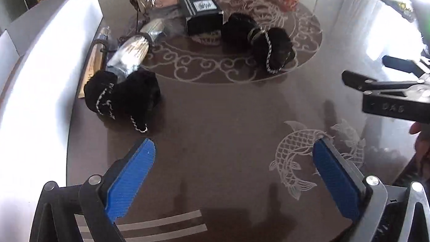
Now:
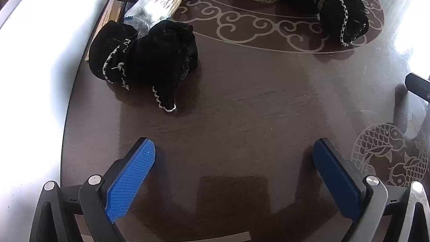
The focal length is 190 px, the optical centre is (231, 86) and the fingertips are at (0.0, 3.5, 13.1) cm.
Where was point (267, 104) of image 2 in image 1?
[209, 123]
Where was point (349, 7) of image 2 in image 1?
[274, 41]
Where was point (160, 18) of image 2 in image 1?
[132, 66]
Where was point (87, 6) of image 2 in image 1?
[74, 53]
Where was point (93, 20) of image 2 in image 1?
[80, 64]
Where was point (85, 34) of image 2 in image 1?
[76, 76]
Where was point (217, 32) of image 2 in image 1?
[174, 74]
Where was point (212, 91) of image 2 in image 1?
[172, 116]
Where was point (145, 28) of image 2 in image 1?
[122, 74]
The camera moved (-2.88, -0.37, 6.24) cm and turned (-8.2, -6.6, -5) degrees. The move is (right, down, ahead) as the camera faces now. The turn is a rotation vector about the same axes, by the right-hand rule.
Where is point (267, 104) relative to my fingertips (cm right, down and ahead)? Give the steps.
In image 1: (209, 123)
Lens distortion: small
Corrected for the turn = (209, 123) rotated by (8.2, 6.6, 5) degrees = (229, 94)
Disparity in x = 229 − 267 = -38 px
Pixels from centre = 229 − 231 = -2 px
Depth = (focal length × move right − pixels from centre × move ahead) / disparity = (190 × (-2.88) − (-2) × 6.24) / (-38) = (-547.2 − (-12.48)) / (-38) = -534.72 / (-38) = 14.1 cm
Right of the camera = (x − centre x) × depth / focal length = (267 − 231) × 14.1 / 190 = 2.7 cm
Down from the camera = (y − centre y) × depth / focal length = (104 − 86) × 14.1 / 190 = 1.3 cm
From the fingertips = (right, down, depth) − fingertips = (2.7, 1.3, 14.1) − (0.0, 3.5, 13.1) = (2.7, -2.2, 1.0) cm
If I closed now, would that point be between the fingertips? no
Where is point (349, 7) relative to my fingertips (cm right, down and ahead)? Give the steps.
In image 1: (274, 41)
Lens distortion: too large to triangulate
Depth by eye ≈ 14.3 cm
Right of the camera ≈ 11.1 cm
Down from the camera ≈ -7.4 cm
From the fingertips = (right, down, depth) − fingertips = (11.1, -7.4, 14.3) − (0.0, 3.5, 13.1) = (11.1, -10.9, 1.2) cm
If I closed now, would that point be between the fingertips? no
